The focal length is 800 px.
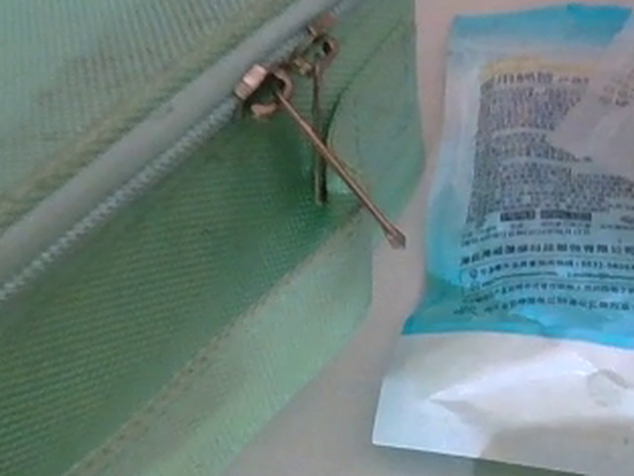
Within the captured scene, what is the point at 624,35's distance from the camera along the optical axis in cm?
25.2

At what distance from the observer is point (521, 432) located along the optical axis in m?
0.16

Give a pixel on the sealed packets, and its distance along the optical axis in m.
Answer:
(592, 229), 0.188 m

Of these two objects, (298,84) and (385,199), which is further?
(385,199)

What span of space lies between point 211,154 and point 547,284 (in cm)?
8.8

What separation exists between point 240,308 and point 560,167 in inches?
4.08

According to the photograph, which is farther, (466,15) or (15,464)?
(466,15)

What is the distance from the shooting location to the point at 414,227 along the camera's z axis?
214 mm

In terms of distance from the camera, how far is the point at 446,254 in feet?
0.66

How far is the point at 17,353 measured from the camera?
11.1cm

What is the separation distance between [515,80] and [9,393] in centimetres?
17.9

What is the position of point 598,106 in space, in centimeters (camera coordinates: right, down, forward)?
(8.0, -3.7, 22.4)

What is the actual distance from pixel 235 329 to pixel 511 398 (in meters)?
0.06

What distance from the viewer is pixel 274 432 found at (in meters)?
0.18

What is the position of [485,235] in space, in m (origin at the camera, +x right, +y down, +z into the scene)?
(0.041, -0.001, 0.196)

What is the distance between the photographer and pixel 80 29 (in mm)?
147

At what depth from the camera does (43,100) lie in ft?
0.43

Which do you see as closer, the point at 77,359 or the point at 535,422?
the point at 77,359
